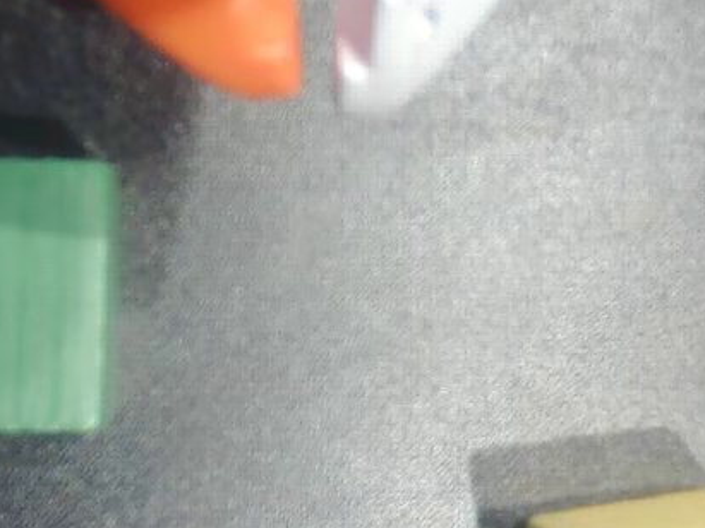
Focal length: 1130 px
<question>please estimate depth for the point at [674, 127]
Report lengths in millimeters. Digits only.</question>
<answer>165</answer>
<question>For this image, is the camera closer to the point at [31, 381] or not, when compared with the point at [690, 7]? (Y/N)</question>
<answer>Y</answer>
<question>Quick check: how far is the point at [88, 312] from the point at [31, 381], in millimeters? Digits only.</question>
<answer>10</answer>
<question>For this image, determine the depth of the point at [102, 180]. Report lengths in millimeters. Digits only.</question>
<answer>127</answer>
<question>What's the depth to the point at [88, 312], in millimeters? Digits only.</question>
<answer>127</answer>
<question>Find the distance between the point at [676, 189] and the camera. Report lengths in millimeters. Digits only.</question>
<answer>164</answer>
<question>I need the actual distance from the point at [635, 263] to the point at [674, 127], not the on-screen one. Report lengths in millimeters. Digits only.</question>
<answer>21</answer>
